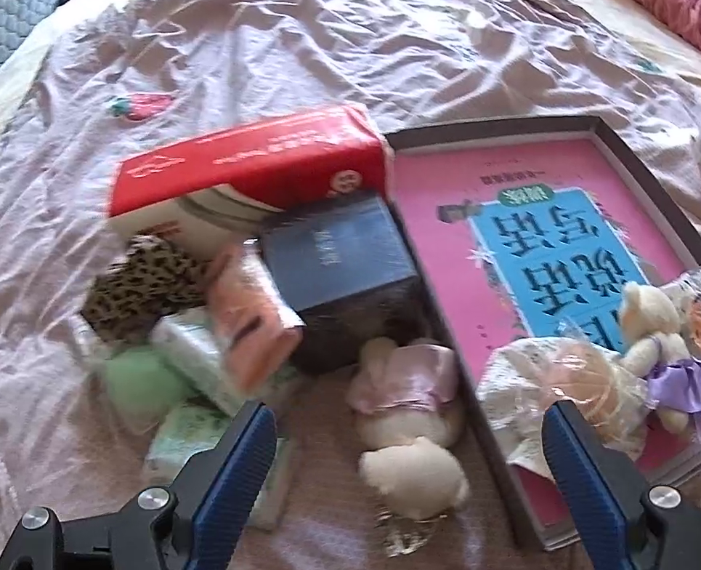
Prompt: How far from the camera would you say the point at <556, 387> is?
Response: Approximately 7.7 inches

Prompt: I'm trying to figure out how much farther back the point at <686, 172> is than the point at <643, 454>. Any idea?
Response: Approximately 4.6 inches

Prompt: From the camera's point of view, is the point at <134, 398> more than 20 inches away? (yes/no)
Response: No

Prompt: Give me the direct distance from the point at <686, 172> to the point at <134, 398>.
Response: Approximately 18.9 inches

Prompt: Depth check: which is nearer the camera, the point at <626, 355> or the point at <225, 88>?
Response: The point at <626, 355>

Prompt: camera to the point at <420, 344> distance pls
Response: Approximately 10.3 inches

